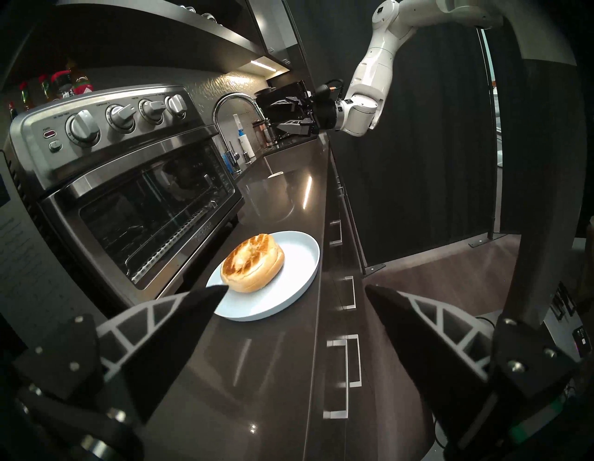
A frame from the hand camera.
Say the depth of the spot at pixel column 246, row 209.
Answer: 66.1 cm.
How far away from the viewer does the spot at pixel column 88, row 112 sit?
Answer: 24.0 cm.
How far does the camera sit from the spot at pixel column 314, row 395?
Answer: 18.3 cm.
